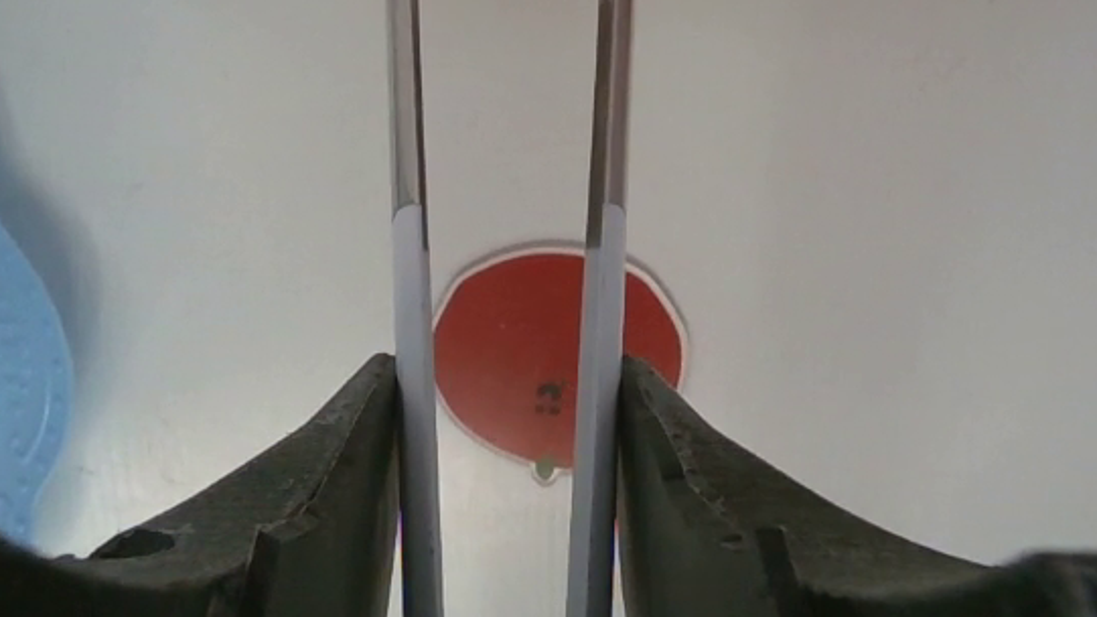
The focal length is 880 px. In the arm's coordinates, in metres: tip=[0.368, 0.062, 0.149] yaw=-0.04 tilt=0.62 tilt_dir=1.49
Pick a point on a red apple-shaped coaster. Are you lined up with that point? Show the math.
Red apple-shaped coaster: pixel (516, 297)
Where the gripper would land if lowered vertically: (500, 211)
Offset right in the picture ≈ 0.004 m
Offset up in the picture ≈ -0.029 m
Picture right, in the arm's axes = (cos(yaw), sin(yaw)) = (cos(-0.04), sin(-0.04)) = (0.999, -0.040)
Picture up, in the arm's axes = (-sin(yaw), cos(yaw)) = (0.040, 0.999)
Move = offset right · picture right + offset up · picture up = 0.004 · (0.999, -0.040) + (-0.029) · (0.040, 0.999) = (0.003, -0.029) m
Goal = tip + move = (0.368, 0.062) + (0.003, -0.029) = (0.371, 0.033) m
Distance to move = √(0.003² + (-0.029)²) = 0.029 m
Lined up (within 0.02 m)? 0.029 ≥ 0.02, so no
